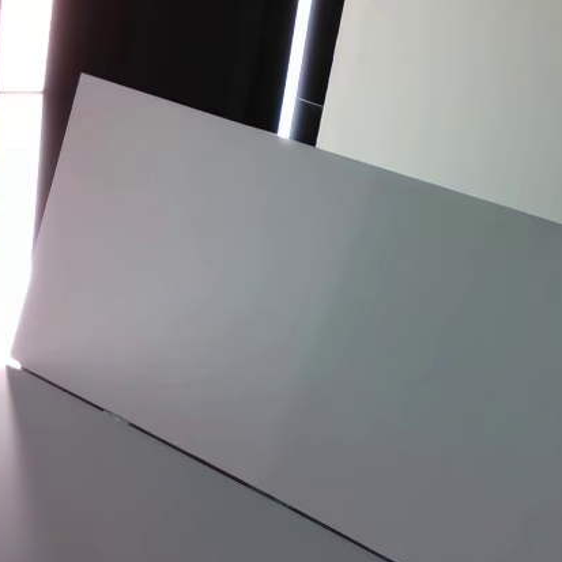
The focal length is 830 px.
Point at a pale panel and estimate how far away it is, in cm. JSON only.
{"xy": [369, 340], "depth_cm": 87.4}
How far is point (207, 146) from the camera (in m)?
0.96
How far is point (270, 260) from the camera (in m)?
0.93
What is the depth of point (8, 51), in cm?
263.1
